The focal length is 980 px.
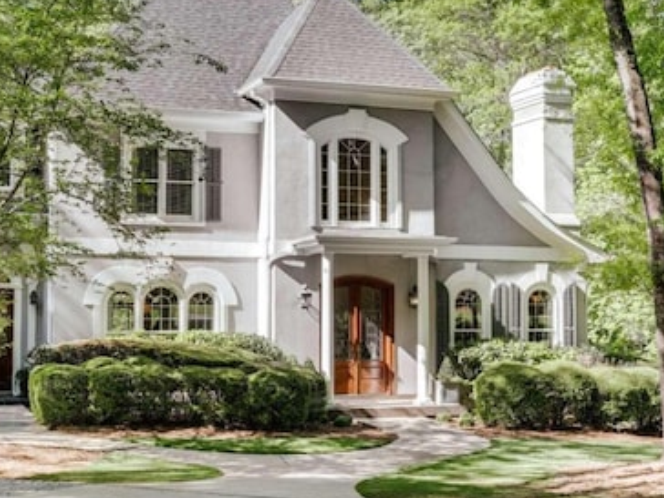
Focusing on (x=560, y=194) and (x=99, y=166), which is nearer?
(x=99, y=166)

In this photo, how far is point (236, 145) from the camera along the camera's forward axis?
19.6m

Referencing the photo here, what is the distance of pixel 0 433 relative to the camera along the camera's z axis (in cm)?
1437

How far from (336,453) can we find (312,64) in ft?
27.8

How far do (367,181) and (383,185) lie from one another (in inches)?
14.2

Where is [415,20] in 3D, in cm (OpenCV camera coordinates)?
(297, -820, 3530)

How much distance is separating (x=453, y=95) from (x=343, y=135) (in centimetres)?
244

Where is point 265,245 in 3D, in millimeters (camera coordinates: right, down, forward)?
(-1319, -73, 19287)

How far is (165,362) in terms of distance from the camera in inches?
653

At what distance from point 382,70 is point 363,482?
35.2ft

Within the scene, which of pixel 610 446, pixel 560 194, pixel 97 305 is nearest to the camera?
pixel 610 446

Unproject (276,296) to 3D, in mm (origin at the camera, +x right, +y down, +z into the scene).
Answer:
(-1070, 906, 18733)

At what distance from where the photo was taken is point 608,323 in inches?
1075

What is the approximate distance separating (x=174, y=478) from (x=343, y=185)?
9.62 m

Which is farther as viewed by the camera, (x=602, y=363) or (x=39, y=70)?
(x=602, y=363)

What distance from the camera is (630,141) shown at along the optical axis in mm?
12964

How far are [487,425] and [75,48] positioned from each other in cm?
957

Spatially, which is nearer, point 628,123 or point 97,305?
point 628,123

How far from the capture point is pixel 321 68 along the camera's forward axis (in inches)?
758

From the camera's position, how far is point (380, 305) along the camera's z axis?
20.1 metres

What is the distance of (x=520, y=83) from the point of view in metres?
22.2

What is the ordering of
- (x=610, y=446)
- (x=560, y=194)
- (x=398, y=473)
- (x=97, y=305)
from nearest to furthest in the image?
(x=398, y=473) < (x=610, y=446) < (x=97, y=305) < (x=560, y=194)

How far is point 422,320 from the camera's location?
19.1 metres
